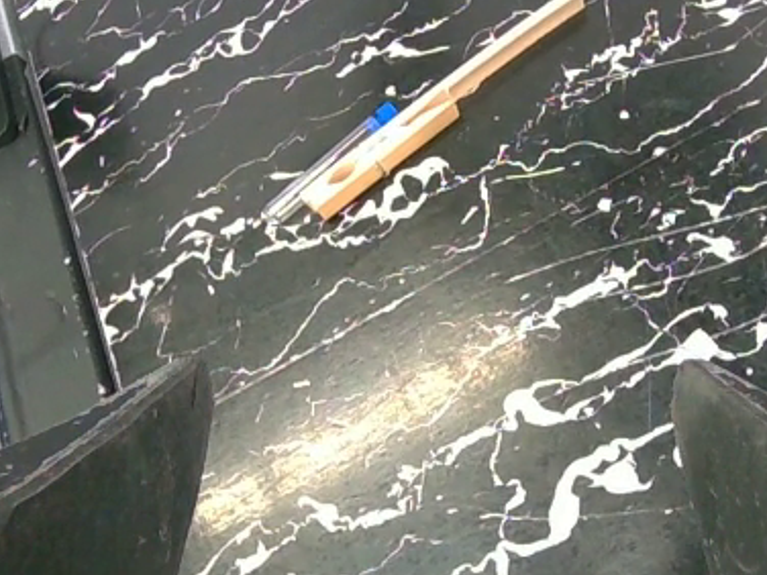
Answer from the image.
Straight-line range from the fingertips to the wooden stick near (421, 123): 27.0 centimeters.
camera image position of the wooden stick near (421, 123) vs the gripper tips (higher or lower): Higher.
